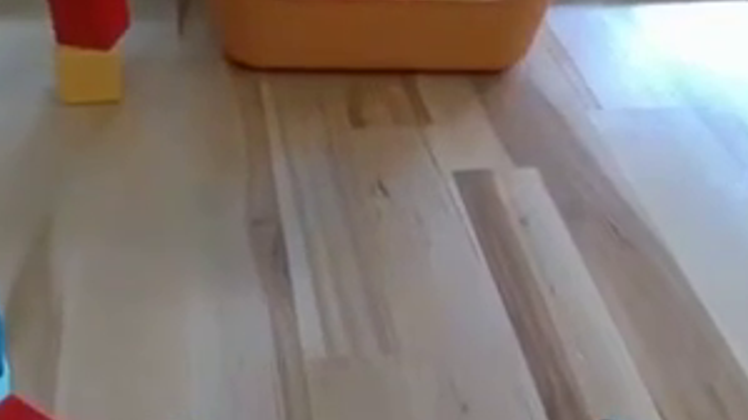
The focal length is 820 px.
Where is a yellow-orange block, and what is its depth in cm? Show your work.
Pixel: (86, 68)
Edges: (56, 73), (121, 73)
Size in the image = 121 − 56 = 65 px
Real size ≈ 3.3 cm
Depth = focal length × real size / size in the image = 820 × 3.3 / 65 = 41.6 cm
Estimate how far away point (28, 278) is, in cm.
34.2
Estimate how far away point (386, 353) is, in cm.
32.4
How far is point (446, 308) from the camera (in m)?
0.343
